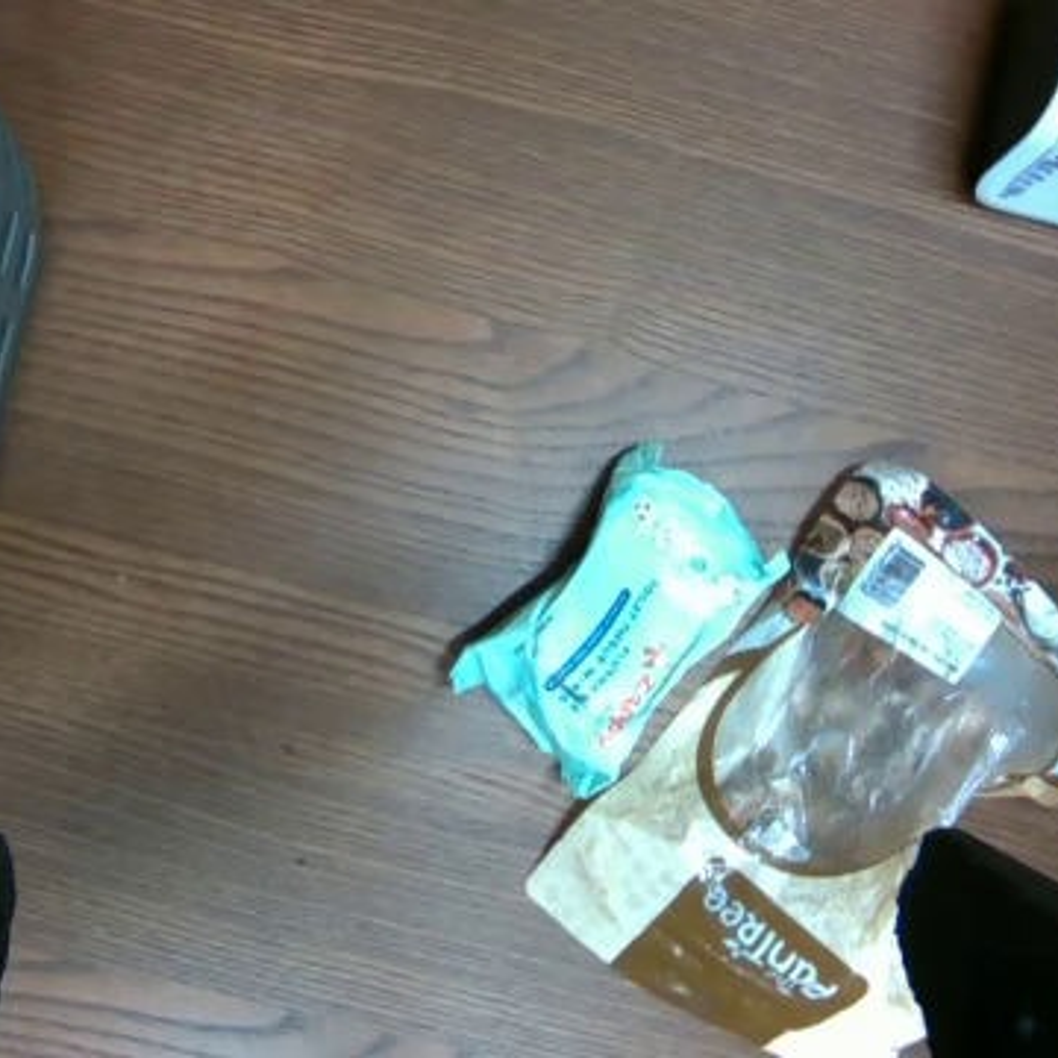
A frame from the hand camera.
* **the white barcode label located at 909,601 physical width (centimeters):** 5.1
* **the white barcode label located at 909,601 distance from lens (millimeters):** 359
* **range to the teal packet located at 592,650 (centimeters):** 35.4
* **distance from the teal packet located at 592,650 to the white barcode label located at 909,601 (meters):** 0.123
